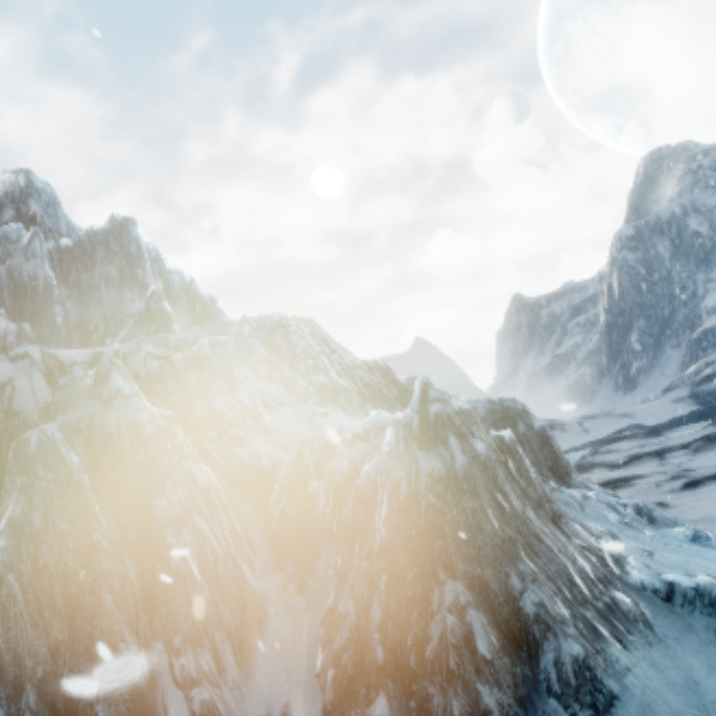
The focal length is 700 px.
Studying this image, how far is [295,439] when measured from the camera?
837 centimetres

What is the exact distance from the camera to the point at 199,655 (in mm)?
6021

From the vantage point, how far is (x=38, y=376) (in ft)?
26.4

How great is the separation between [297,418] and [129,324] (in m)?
17.0

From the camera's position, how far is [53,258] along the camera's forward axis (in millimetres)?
25323

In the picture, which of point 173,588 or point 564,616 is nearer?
point 564,616

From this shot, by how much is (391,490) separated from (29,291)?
67.3 ft

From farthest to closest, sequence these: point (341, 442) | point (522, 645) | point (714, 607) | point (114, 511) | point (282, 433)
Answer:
point (282, 433)
point (341, 442)
point (114, 511)
point (714, 607)
point (522, 645)

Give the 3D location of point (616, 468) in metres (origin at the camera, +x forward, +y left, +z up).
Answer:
(26.81, -9.26, -3.98)

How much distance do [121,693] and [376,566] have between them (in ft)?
7.71

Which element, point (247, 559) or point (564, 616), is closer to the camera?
point (564, 616)

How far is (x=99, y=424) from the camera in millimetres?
7258

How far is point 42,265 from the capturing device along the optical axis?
23.9 metres

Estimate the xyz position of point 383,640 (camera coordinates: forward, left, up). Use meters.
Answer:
(5.79, -0.17, -2.27)

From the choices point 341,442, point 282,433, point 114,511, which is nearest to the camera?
point 114,511

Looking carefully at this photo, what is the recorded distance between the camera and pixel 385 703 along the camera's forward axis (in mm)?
5448

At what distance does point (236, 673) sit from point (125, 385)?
3380 mm

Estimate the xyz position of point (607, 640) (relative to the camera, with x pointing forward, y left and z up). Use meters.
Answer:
(5.79, -1.91, -2.20)

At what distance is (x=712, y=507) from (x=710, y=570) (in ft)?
29.2

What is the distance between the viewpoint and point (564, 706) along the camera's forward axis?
5.25 meters

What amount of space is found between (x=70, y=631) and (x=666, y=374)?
253 feet

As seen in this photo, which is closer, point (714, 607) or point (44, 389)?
point (714, 607)

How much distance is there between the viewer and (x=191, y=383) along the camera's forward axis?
29.0 ft
